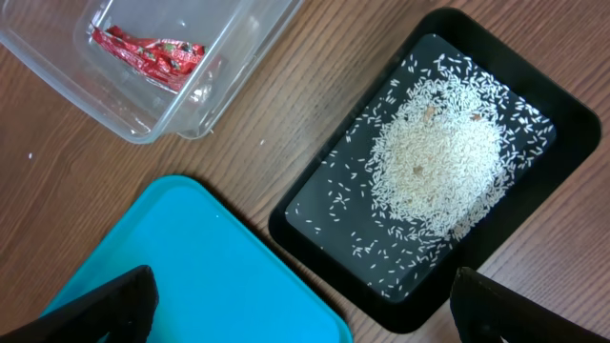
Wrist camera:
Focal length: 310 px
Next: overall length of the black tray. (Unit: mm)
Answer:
286
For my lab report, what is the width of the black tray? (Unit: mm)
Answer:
197
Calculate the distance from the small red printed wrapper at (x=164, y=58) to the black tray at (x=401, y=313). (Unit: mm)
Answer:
371
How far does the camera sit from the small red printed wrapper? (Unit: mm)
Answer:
319
